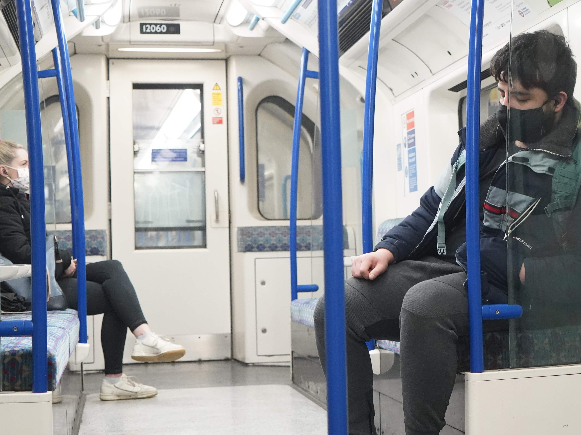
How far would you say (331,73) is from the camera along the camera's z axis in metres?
1.55

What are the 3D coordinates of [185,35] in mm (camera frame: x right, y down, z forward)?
(-783, -1370, 6049)

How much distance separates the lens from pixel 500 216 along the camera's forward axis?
231cm

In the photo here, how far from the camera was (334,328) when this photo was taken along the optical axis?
5.12 ft

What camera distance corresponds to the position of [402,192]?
16.5ft

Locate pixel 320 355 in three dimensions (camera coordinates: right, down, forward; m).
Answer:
(0.10, 0.44, 2.52)

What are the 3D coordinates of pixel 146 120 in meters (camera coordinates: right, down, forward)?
(-1.12, -0.76, 6.38)

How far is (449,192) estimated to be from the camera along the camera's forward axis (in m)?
2.48

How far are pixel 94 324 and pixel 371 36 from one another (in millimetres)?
3865

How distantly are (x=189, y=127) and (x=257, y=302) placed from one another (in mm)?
1520

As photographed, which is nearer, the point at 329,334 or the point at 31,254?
the point at 329,334

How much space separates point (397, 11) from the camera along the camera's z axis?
4.17 metres

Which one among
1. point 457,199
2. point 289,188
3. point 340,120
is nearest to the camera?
point 340,120

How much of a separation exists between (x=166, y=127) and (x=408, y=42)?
250cm

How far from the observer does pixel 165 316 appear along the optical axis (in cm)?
621

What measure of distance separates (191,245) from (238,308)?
65 cm

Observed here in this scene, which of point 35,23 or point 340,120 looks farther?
point 35,23

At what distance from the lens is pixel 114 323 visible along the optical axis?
468 centimetres

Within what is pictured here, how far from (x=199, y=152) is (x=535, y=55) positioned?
4.40 m

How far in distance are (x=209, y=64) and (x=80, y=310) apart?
3053 millimetres

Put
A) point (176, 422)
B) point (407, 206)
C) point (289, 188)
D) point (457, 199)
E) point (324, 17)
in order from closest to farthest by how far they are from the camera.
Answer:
point (324, 17) → point (457, 199) → point (176, 422) → point (407, 206) → point (289, 188)

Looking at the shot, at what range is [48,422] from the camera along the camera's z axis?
2.11m
